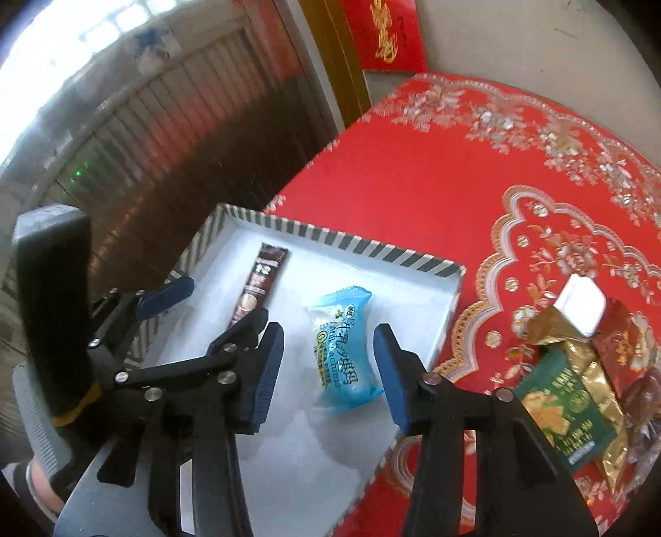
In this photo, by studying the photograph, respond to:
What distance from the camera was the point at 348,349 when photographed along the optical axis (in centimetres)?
14.1

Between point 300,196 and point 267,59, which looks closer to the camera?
point 300,196

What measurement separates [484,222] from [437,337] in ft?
0.36

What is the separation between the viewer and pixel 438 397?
66 mm

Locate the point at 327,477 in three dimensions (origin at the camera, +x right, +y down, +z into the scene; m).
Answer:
(0.000, 0.134, 0.125)

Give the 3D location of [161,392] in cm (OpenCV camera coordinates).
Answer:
(-5.5, 4.0, 6.4)

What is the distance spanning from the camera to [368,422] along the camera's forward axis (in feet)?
0.45

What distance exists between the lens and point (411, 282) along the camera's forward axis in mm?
170

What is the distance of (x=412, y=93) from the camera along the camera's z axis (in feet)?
1.07

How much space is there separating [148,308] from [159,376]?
86 mm

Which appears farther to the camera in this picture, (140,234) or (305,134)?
(305,134)

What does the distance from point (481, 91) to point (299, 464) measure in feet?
1.75

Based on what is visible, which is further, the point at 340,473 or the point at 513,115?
the point at 513,115

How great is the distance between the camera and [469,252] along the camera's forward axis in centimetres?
17.5

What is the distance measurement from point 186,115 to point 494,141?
0.45m

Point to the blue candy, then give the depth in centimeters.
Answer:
(342, 351), 14.0 centimeters

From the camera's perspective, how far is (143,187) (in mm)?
312

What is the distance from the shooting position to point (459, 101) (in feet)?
0.93
